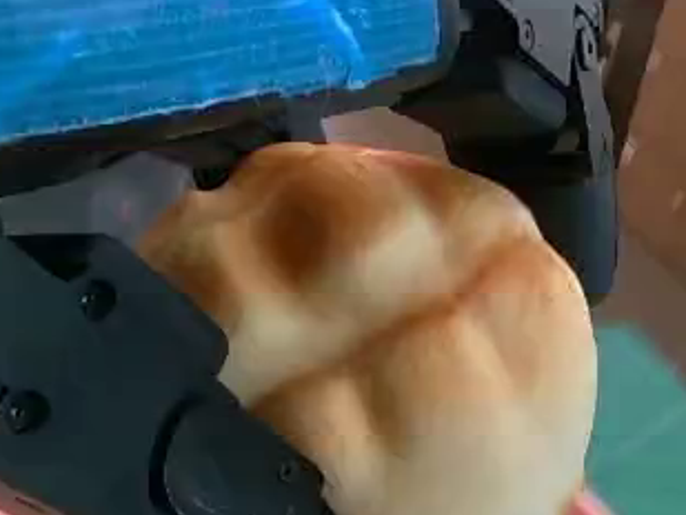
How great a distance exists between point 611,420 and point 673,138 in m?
1.84

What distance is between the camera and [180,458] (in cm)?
9.6

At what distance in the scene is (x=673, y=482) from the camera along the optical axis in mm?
409

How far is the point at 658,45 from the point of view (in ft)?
7.21

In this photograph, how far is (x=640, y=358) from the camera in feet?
1.69

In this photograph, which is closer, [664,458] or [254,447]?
[254,447]

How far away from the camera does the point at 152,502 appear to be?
0.10 m

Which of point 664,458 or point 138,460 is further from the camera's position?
point 664,458

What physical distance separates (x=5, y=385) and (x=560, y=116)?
95 mm

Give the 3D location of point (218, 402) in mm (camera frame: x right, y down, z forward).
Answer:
(-14, 16, 101)

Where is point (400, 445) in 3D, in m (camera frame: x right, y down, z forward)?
(0.007, 0.023, 0.108)

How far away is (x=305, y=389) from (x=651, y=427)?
0.39m

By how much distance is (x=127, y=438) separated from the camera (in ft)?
0.30

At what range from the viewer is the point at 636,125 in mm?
2275

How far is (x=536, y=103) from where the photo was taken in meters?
0.13

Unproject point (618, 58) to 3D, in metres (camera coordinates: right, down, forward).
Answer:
(0.808, -0.583, 2.467)

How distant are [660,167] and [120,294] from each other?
2238 millimetres

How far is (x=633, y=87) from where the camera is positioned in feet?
7.80
